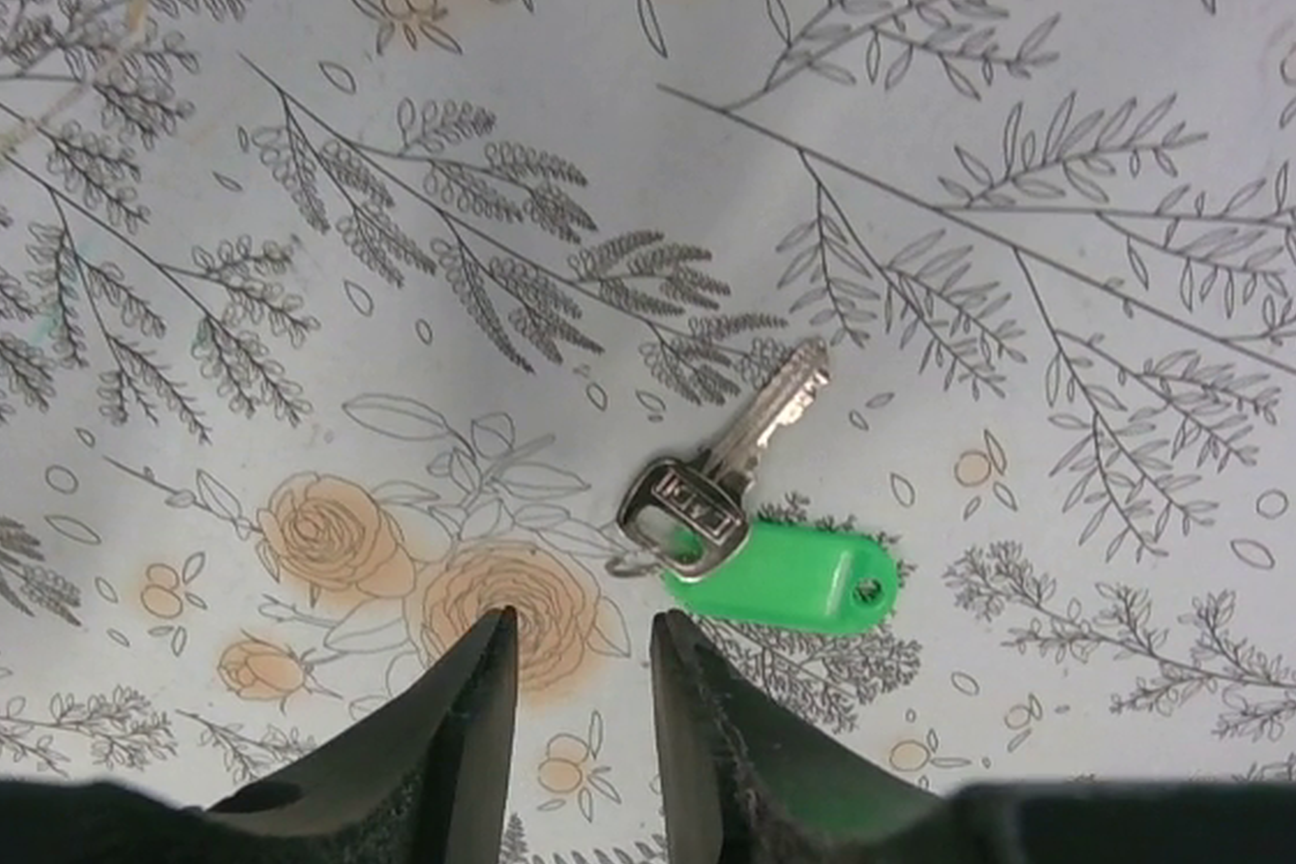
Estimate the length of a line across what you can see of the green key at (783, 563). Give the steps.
True size ≈ 2.2 cm
Edges: (775, 627), (788, 526)
Size in the image = √((788 − 775)² + (627 − 526)²) = 102 px
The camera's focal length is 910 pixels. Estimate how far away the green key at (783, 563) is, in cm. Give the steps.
Distance from the camera = focal length × true size / size in the image = 910 × 2.2 / 102 = 19.6 cm
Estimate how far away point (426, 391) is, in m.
0.173
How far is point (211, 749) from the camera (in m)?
0.211
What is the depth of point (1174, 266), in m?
0.161
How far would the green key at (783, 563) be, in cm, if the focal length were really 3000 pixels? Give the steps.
Distance from the camera = focal length × true size / size in the image = 3000 × 2.2 / 102 = 64.7 cm
